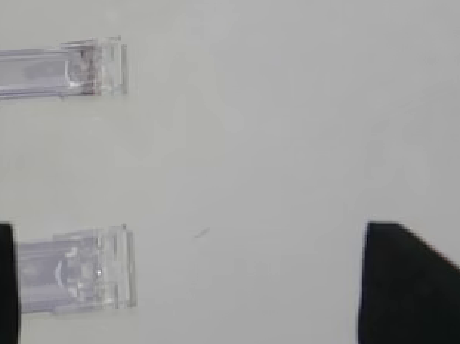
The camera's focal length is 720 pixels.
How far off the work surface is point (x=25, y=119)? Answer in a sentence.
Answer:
It's 0 millimeters up.
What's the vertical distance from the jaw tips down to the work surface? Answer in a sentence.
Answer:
The drop is 205 millimeters.
